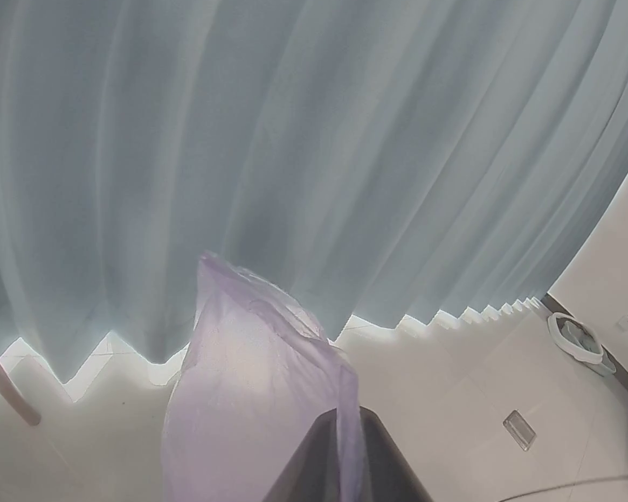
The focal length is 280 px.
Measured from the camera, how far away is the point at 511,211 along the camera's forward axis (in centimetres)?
67.0

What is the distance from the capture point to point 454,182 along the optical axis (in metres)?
0.55

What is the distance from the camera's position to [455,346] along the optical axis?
866 millimetres

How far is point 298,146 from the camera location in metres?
0.39

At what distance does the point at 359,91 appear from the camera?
1.098ft

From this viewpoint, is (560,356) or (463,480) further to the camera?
(560,356)

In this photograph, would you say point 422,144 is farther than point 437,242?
No

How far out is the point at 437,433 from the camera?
0.55 m

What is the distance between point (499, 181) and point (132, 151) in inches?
28.91

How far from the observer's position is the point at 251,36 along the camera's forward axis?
0.890ft

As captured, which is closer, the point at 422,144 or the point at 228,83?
the point at 228,83

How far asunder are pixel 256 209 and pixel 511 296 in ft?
4.42

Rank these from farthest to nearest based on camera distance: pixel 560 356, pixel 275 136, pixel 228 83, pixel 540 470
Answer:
pixel 560 356, pixel 540 470, pixel 275 136, pixel 228 83

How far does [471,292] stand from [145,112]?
1.02 meters

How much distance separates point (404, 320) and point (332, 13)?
0.85 metres

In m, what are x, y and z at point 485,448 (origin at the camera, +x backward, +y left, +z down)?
(-0.534, -0.433, 0.508)

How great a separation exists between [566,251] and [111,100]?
6.206 feet

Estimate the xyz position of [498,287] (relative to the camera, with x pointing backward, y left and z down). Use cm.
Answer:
(-101.8, -77.3, 14.6)

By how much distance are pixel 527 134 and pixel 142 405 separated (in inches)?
38.55

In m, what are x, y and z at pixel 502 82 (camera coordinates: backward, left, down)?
(-0.424, -0.355, -0.336)

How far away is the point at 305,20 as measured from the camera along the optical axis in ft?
0.98

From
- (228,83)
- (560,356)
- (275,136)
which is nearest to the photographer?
(228,83)

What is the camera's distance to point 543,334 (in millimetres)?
1197
